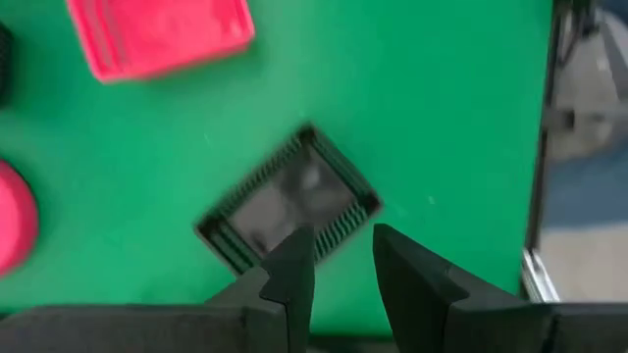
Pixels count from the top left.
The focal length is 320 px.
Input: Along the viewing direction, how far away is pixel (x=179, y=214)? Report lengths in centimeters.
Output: 34.6 cm or so.
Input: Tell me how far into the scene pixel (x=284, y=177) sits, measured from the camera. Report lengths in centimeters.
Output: Estimated at 34.8 cm.
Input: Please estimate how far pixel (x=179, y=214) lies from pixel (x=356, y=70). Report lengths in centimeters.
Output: It's about 24.9 cm.
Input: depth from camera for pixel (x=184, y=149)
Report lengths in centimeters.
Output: Looks like 34.3 cm.
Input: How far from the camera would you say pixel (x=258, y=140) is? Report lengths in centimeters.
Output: It's about 34.5 cm away.
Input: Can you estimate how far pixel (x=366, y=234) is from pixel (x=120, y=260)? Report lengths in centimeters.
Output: About 27.3 cm.
